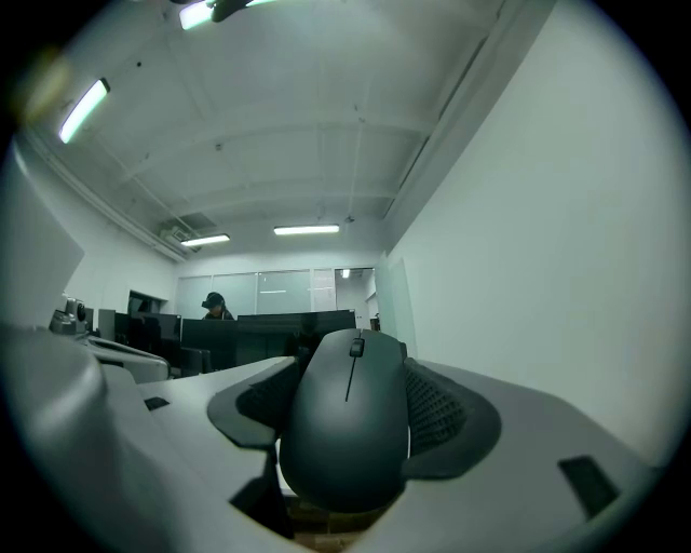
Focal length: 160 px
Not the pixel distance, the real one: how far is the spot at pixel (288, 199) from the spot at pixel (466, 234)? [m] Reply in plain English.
Approximately 3.58m.
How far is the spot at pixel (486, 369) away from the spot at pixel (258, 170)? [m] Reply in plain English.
Estimated: 4.49m.
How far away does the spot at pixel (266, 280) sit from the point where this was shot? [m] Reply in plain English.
Looks like 3.68m.
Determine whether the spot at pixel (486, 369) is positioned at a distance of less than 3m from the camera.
yes
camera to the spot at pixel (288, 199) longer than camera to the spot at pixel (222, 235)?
yes
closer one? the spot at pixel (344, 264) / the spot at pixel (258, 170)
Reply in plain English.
That's the spot at pixel (258, 170).
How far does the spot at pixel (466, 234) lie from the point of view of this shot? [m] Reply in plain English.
1.46m.
